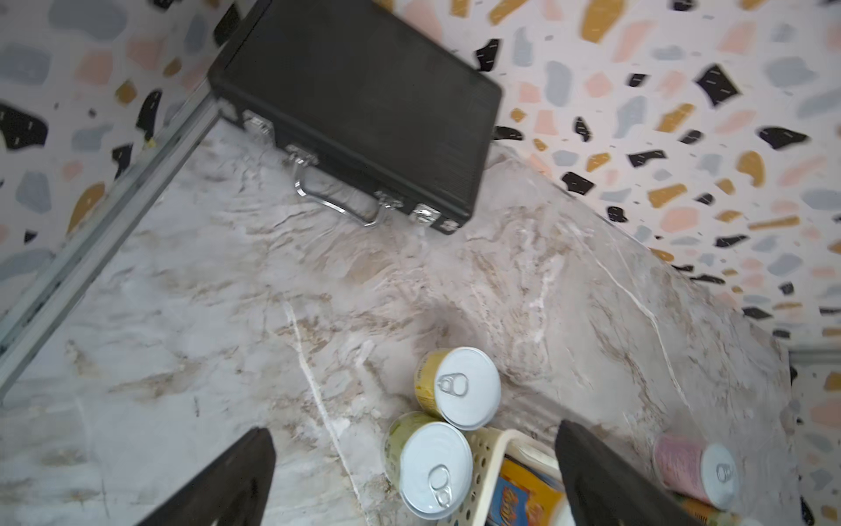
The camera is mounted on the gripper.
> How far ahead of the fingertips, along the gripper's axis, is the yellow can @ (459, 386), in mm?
Roughly 154 mm
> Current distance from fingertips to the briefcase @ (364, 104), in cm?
Roughly 32.5 cm
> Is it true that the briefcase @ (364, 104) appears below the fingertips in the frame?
No
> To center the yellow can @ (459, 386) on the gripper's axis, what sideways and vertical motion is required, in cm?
Right by 4.4 cm and down by 13.9 cm
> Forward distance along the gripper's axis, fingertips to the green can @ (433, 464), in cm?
Roughly 10.5 cm
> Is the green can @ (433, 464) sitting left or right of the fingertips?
Right
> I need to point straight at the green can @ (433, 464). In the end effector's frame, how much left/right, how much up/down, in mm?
Right by 17 mm and down by 180 mm
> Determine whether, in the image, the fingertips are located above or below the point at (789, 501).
Above
